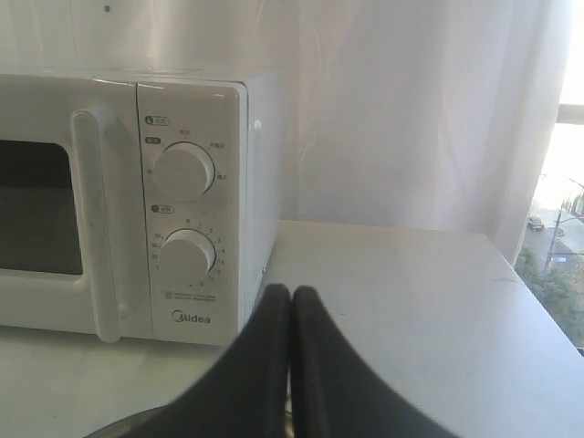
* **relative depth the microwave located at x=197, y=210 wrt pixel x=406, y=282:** -17.6 cm
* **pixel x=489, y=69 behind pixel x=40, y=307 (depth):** 21.1 cm
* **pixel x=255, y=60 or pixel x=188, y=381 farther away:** Pixel x=255, y=60
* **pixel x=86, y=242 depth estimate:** 32.5 cm
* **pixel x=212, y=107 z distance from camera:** 29.4 cm
